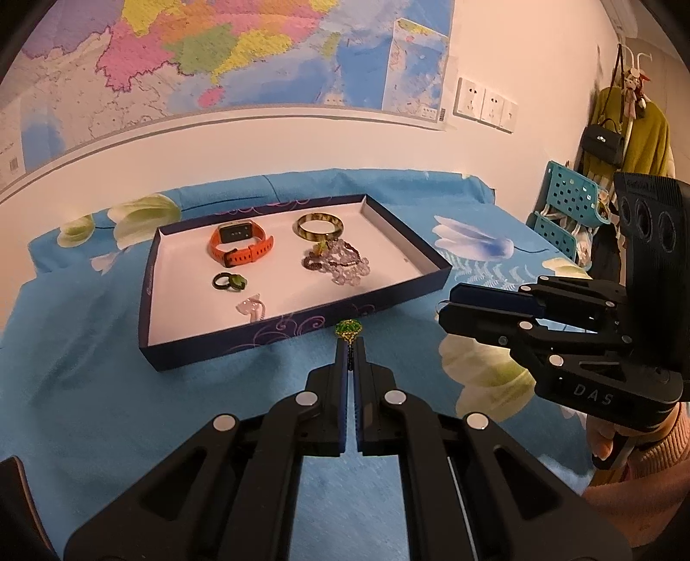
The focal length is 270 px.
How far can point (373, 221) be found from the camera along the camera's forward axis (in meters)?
0.373

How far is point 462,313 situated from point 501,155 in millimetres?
669

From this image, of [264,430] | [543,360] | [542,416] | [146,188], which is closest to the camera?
[264,430]

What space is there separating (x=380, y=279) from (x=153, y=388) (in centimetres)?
23.9

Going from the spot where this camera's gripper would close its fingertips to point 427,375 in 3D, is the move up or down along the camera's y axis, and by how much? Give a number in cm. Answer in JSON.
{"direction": "down", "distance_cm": 4.3}

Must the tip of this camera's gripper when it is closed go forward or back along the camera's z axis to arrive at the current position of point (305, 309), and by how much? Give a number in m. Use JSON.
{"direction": "forward", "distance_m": 0.065}

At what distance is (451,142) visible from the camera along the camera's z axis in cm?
48.7

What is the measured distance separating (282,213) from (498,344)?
298 millimetres

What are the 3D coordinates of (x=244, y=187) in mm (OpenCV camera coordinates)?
(-152, -133, 356)

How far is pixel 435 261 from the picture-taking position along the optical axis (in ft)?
0.928

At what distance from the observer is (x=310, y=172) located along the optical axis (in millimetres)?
403

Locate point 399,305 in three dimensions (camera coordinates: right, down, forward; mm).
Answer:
(51, 26, 255)

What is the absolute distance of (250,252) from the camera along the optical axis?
10.41 inches

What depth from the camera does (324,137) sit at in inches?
15.06

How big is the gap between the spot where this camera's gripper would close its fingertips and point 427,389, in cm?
9.9

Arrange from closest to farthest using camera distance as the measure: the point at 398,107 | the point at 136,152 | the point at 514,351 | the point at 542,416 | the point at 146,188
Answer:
the point at 514,351, the point at 542,416, the point at 136,152, the point at 146,188, the point at 398,107

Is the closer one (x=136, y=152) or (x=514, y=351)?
(x=514, y=351)

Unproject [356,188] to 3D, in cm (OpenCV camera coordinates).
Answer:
(1.6, -15.2, 43.4)

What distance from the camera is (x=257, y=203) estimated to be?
36.9 cm

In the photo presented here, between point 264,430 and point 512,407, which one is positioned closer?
point 264,430

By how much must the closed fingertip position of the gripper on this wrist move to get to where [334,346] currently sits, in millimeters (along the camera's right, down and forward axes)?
(-10, 21, 80)

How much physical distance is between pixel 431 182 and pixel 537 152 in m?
0.521

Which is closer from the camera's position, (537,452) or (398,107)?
(537,452)

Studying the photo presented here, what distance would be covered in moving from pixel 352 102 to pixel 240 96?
0.579 feet

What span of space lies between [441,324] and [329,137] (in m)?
0.360

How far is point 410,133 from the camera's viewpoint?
437 mm

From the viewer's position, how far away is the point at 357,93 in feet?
1.151
